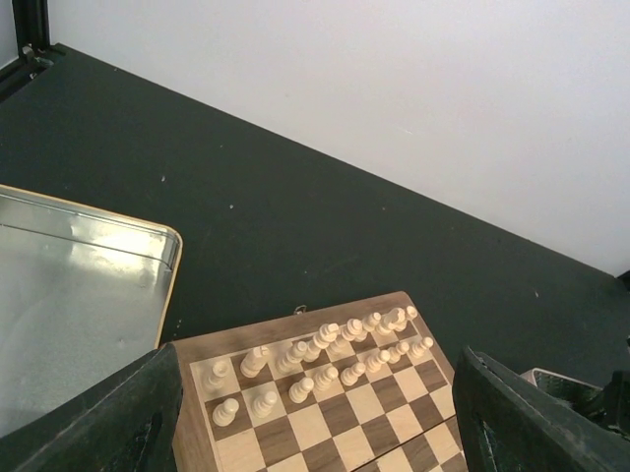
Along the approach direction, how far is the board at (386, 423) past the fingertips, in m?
0.170
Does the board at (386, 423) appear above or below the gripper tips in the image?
below
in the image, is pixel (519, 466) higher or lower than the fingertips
lower
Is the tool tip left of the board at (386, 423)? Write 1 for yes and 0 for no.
1
